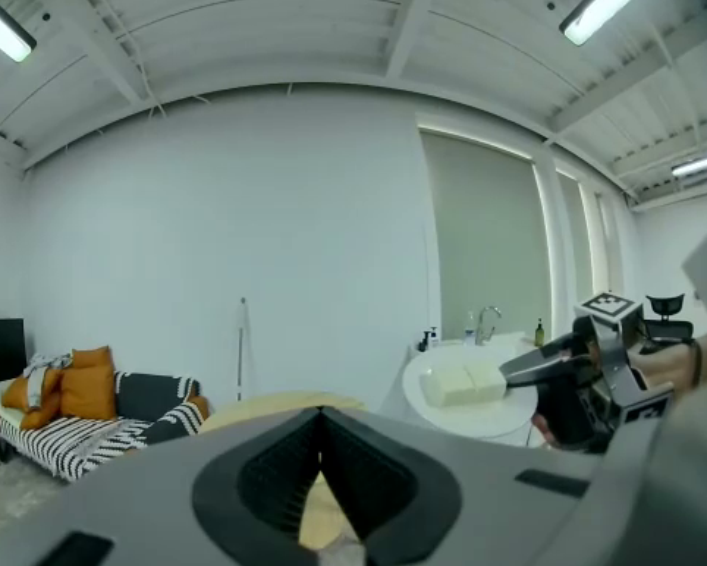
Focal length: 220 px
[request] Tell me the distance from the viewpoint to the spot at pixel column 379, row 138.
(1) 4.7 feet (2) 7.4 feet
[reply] 1
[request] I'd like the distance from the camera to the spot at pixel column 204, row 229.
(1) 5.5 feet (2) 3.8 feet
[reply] 2
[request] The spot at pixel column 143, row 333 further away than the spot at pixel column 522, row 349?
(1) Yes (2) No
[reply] 2
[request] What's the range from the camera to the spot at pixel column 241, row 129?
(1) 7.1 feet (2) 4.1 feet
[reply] 2
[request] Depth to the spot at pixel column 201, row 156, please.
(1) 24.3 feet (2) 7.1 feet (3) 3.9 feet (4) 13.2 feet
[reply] 3
